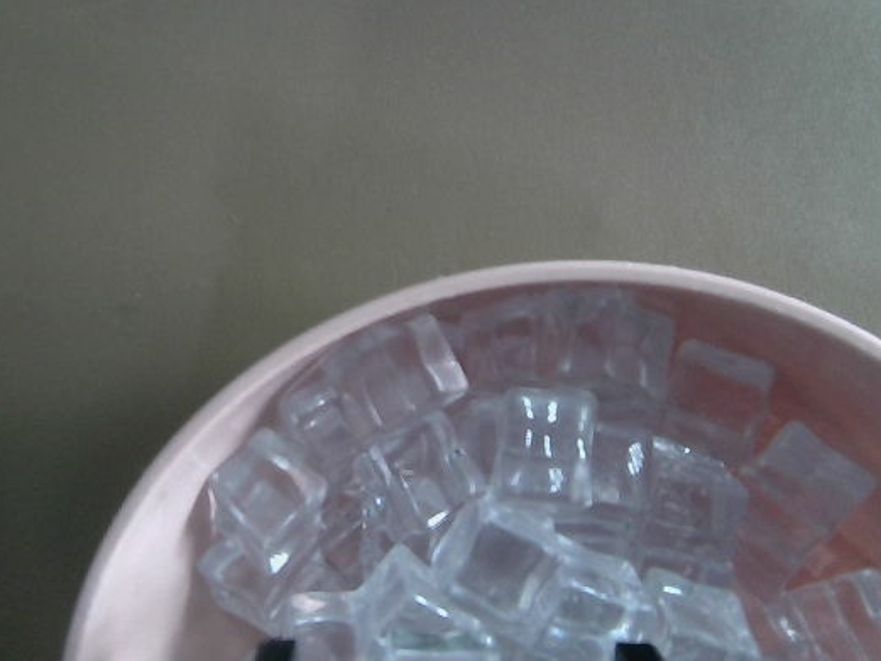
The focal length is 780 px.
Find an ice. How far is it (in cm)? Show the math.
Location: (804, 487)
Endpoints: (737, 554), (834, 450)
Size in the image = sqrt((834 - 737)**2 + (554 - 450)**2) = 142 px
Actual size ~ 3.4 cm
Depth = focal length * actual size / size in the image = 780 * 3.4 / 142 = 18.7 cm
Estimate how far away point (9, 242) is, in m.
0.247
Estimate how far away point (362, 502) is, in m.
0.188
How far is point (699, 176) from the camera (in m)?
0.234
